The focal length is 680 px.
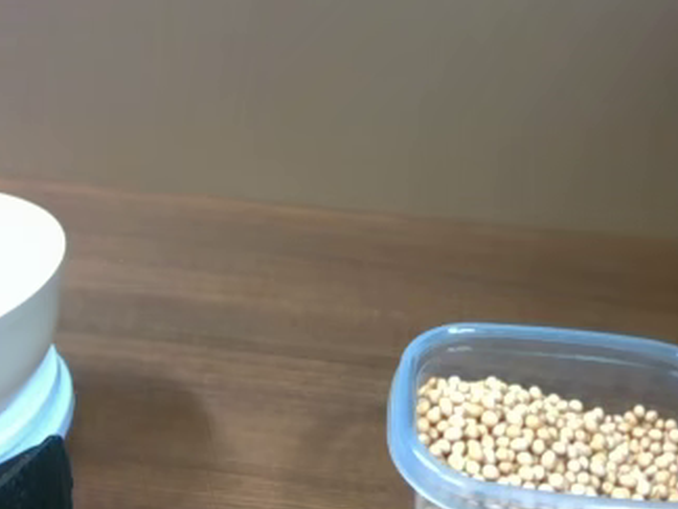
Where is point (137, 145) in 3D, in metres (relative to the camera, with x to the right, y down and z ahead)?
(-0.182, -0.100, 0.636)

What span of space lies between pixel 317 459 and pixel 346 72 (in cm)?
34.6

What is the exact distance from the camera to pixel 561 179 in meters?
0.602

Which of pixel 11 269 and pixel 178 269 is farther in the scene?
pixel 178 269

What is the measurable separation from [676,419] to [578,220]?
321 millimetres

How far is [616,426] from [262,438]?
18.2 cm

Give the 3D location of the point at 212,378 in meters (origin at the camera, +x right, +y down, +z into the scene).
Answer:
(-0.073, 0.073, 0.412)

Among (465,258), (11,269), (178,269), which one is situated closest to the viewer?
(11,269)

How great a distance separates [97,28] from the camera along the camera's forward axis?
58.9 cm

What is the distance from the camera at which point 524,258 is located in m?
0.566

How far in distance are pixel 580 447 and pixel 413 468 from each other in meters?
0.087

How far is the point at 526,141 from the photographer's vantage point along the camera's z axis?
59.0 centimetres

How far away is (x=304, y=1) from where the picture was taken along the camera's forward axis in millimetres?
557

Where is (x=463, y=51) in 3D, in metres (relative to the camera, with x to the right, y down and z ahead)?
(0.106, -0.171, 0.559)

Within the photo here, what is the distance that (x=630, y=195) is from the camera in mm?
602

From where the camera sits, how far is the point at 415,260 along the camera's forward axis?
1.816ft

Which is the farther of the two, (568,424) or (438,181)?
(438,181)

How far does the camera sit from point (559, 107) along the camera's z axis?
572mm

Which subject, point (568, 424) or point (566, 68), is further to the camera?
point (566, 68)

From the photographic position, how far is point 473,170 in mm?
609

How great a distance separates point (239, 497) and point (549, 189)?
15.95 inches

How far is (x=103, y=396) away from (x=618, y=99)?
0.460 m

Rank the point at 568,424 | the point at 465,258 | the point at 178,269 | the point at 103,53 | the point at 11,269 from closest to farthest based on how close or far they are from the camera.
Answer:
1. the point at 568,424
2. the point at 11,269
3. the point at 178,269
4. the point at 465,258
5. the point at 103,53
